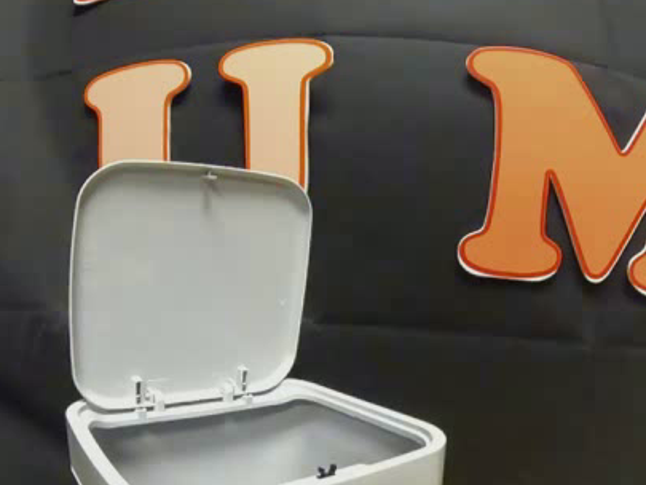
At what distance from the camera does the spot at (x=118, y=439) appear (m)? 0.344 m
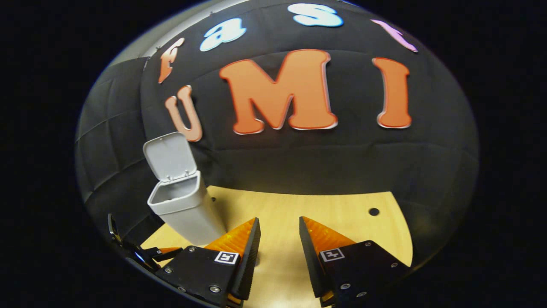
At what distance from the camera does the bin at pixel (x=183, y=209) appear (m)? 0.341 m
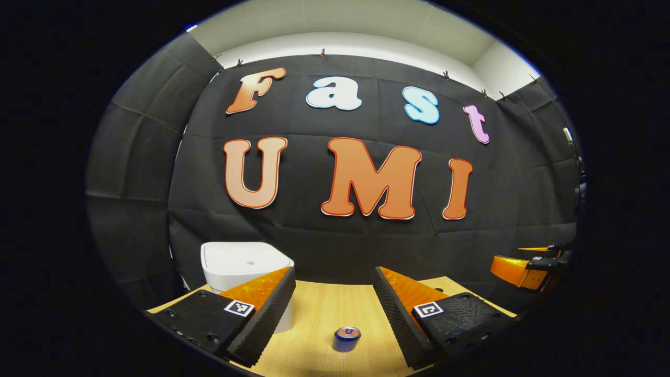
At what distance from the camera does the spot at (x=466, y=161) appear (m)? 0.618 m
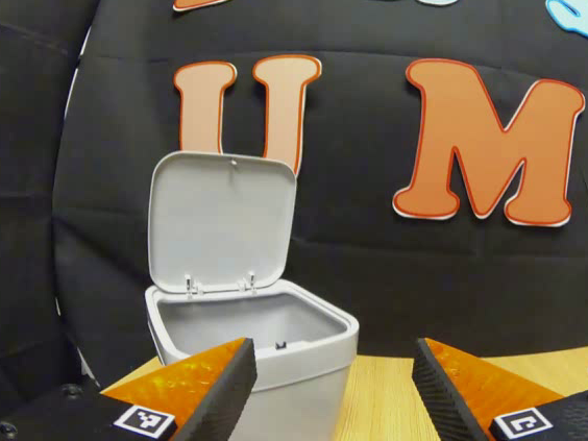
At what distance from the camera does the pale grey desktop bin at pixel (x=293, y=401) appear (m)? 0.309 m
